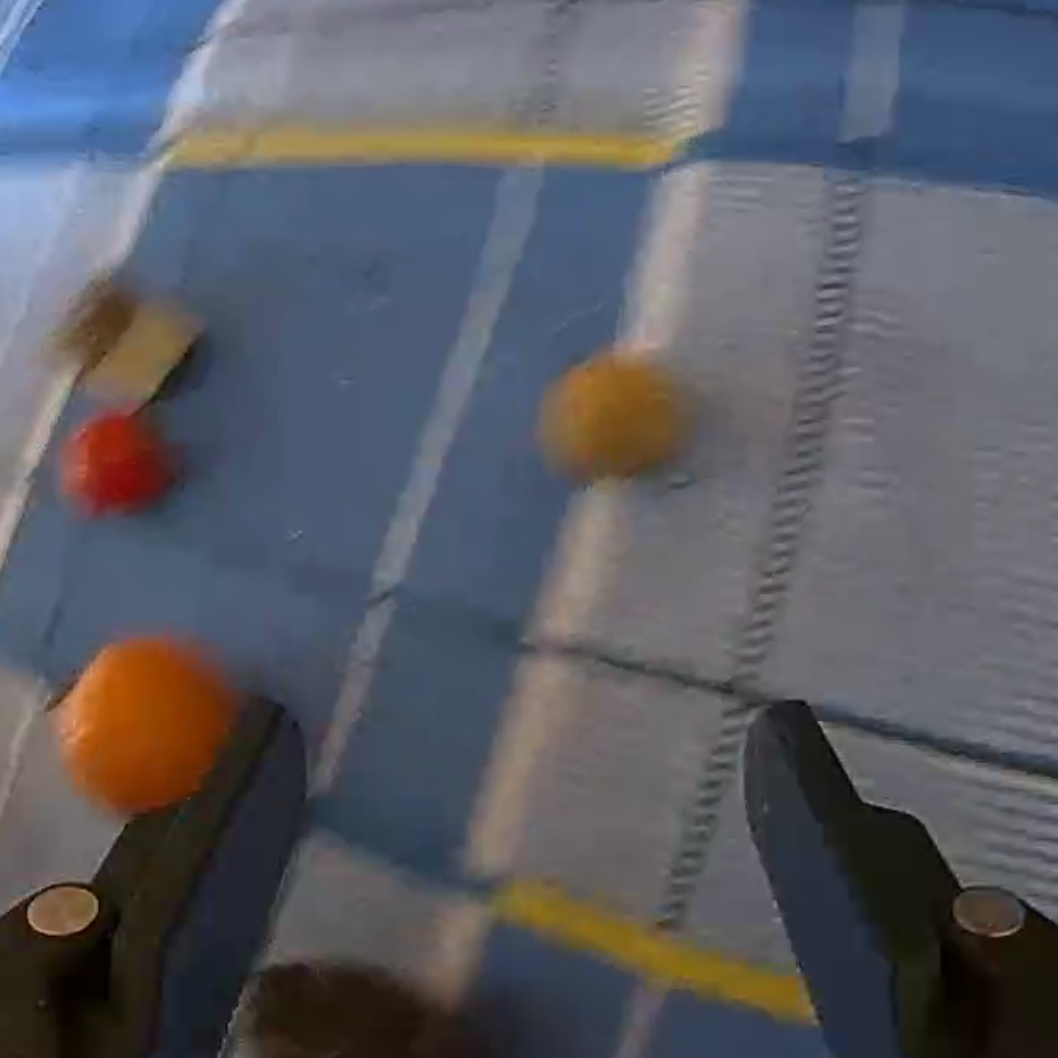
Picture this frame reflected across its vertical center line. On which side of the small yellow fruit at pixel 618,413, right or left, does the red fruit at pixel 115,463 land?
right
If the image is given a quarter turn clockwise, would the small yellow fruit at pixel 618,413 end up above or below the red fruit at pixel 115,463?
below
